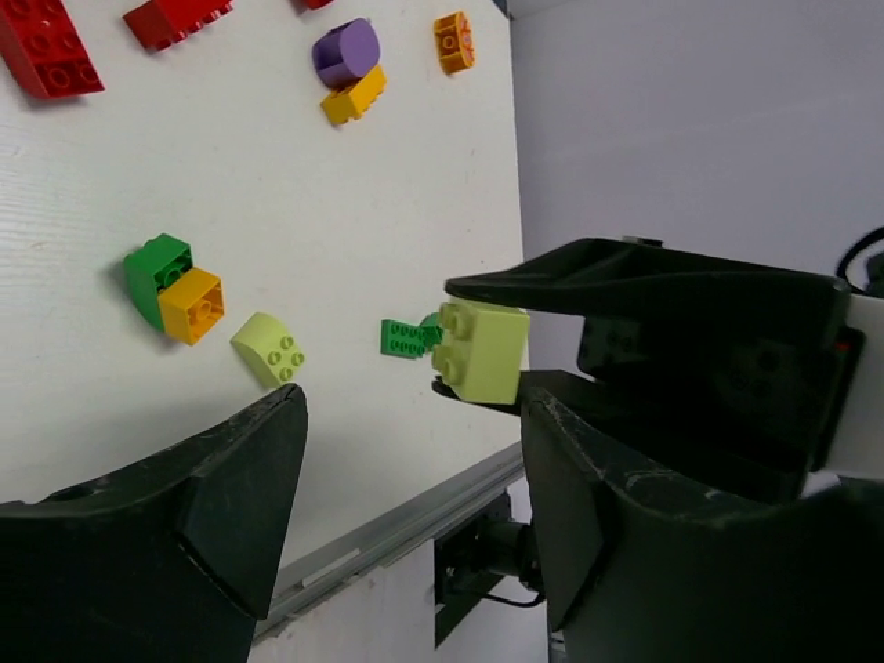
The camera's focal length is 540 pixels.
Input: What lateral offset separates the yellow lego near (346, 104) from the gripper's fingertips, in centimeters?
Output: left by 6.9 centimeters
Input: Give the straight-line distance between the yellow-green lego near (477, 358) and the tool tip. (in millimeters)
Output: 38 millimeters
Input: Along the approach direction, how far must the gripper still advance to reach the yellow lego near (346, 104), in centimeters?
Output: 35.7 centimeters
